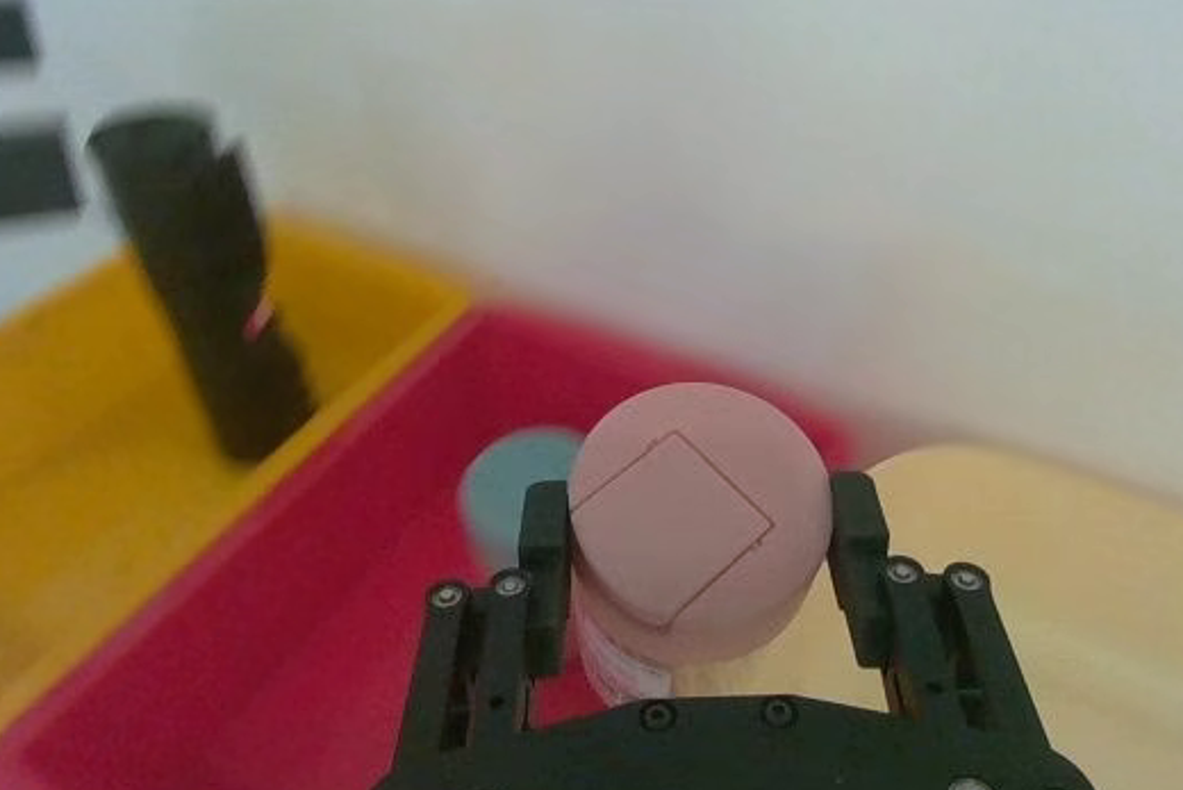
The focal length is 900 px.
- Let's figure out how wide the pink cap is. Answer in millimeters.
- 48 mm
